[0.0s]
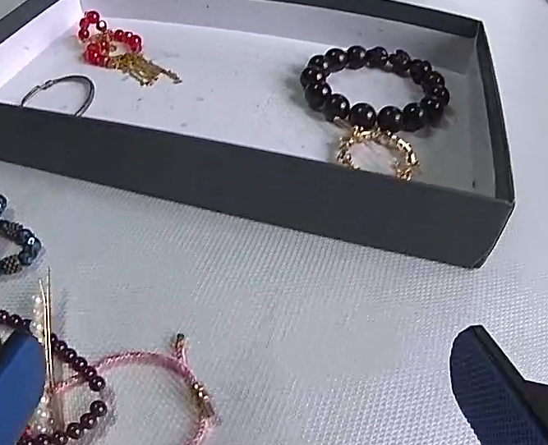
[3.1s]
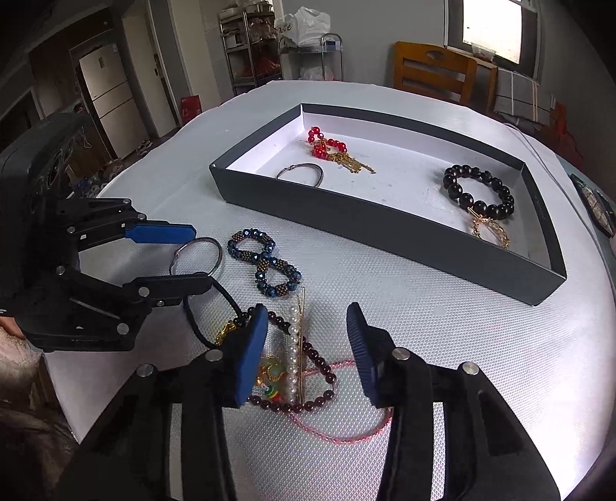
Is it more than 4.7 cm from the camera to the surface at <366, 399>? Yes
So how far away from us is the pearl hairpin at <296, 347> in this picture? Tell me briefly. Somewhere near 12.6 cm.
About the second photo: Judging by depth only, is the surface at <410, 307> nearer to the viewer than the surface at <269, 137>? Yes
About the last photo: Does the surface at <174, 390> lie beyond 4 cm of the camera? Yes
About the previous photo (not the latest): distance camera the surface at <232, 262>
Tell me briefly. I'd say 20.4 cm.
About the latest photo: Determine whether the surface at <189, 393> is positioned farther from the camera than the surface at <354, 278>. No
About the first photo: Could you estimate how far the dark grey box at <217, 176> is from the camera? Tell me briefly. The camera is 20.4 cm from the dark grey box at <217, 176>.
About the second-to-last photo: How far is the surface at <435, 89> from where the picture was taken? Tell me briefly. About 27.1 cm.
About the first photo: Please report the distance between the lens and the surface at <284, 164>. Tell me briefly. Depth: 18.9 cm.
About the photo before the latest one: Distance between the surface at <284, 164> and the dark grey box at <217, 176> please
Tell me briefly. Estimated: 3.1 cm.
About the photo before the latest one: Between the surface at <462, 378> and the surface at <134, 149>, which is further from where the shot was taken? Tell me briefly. The surface at <134, 149> is the farther one.
